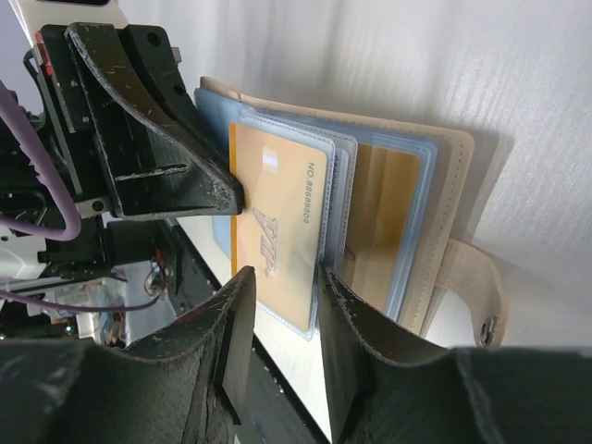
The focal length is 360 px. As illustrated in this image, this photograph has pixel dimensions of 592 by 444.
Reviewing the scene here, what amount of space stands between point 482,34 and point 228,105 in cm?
10.5

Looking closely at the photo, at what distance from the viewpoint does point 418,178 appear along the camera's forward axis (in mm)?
132

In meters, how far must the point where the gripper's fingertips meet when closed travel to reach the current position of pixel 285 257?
0.010

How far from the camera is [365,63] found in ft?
0.554

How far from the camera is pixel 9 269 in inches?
15.36

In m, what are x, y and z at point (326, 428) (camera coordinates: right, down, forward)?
(0.021, 0.134, 0.237)

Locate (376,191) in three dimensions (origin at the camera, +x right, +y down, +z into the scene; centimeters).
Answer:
(3.1, -1.3, 13.8)

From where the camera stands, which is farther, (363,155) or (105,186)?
(105,186)

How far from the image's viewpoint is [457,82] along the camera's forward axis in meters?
0.133

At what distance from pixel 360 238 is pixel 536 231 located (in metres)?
0.061

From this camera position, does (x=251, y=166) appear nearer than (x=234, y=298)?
No

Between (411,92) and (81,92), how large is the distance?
162mm

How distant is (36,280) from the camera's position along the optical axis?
50.8 cm

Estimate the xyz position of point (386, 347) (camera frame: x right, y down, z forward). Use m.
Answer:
(0.018, 0.024, 0.071)

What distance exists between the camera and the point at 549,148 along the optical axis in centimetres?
11.2

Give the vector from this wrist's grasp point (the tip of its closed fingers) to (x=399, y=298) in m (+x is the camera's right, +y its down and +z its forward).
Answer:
(0.047, 0.010, 0.002)

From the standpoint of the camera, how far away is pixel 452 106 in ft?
0.447

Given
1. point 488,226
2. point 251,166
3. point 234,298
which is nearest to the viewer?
point 234,298

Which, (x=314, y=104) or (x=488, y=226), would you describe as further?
(x=314, y=104)

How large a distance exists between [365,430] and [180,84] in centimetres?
19.1

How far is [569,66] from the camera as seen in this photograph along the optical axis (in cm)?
10.5

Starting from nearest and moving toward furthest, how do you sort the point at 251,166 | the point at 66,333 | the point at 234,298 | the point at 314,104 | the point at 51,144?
the point at 234,298, the point at 251,166, the point at 314,104, the point at 51,144, the point at 66,333

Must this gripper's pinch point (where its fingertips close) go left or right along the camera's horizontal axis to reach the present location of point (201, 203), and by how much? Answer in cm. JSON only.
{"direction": "left", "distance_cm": 4.3}

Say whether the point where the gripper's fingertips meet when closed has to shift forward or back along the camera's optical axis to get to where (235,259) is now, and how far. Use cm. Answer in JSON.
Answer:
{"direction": "forward", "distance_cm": 3.6}

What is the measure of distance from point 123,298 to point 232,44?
0.792 metres

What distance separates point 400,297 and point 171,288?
1.302 feet

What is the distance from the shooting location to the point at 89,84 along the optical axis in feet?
0.594
